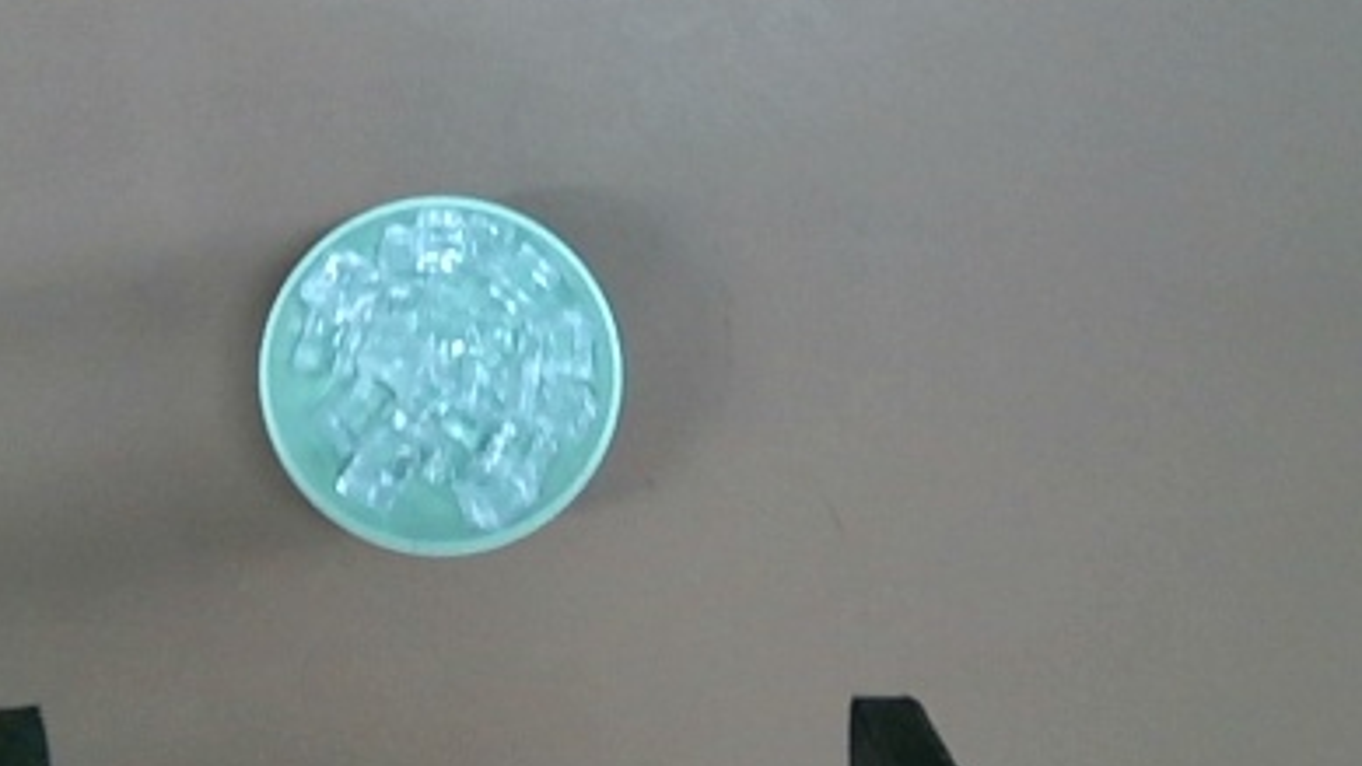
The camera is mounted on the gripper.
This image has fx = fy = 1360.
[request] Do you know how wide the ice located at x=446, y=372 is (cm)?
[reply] 11.1 centimeters
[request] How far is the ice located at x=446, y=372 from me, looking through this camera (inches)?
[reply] 20.8 inches
